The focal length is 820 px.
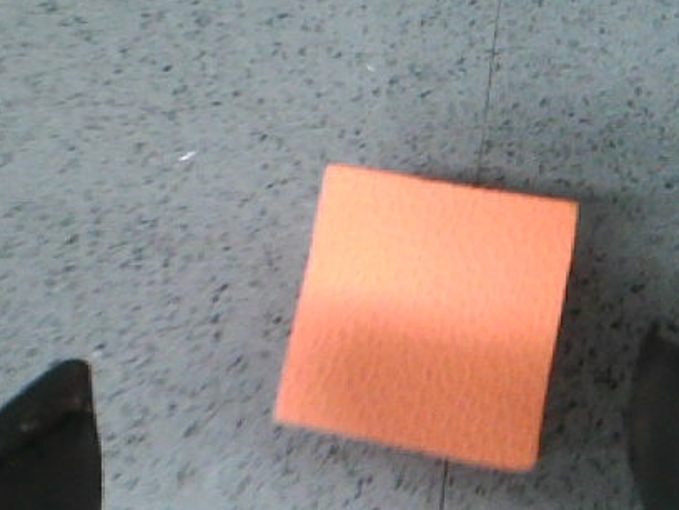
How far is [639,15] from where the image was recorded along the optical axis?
25.8 cm

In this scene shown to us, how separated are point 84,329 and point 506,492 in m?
0.136

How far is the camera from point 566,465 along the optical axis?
9.28 inches

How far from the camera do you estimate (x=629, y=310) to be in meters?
0.241

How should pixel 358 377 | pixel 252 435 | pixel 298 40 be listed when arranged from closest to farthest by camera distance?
1. pixel 358 377
2. pixel 252 435
3. pixel 298 40

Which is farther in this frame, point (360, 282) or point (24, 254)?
point (24, 254)

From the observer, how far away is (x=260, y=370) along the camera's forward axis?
0.251 m

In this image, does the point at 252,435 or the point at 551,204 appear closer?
the point at 551,204

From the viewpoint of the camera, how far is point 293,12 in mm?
273

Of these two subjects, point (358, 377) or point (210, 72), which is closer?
point (358, 377)

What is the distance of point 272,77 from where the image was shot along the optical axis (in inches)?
10.60

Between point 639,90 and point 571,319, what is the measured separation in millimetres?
75

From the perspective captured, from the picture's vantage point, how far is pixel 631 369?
23.8 cm

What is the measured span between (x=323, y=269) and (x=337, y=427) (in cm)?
3.6

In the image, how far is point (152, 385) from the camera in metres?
0.255

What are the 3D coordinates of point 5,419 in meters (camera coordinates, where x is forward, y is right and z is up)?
(0.098, -0.038, -0.019)

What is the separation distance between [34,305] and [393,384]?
13.4 centimetres

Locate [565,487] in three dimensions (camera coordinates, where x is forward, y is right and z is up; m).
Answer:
(0.235, 0.063, -0.064)

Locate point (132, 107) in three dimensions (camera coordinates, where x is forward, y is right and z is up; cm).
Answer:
(27.3, -7.0, 4.9)

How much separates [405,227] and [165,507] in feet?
0.381

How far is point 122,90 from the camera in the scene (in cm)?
27.5

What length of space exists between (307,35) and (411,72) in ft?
0.125

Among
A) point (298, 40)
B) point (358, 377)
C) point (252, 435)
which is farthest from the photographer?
point (298, 40)
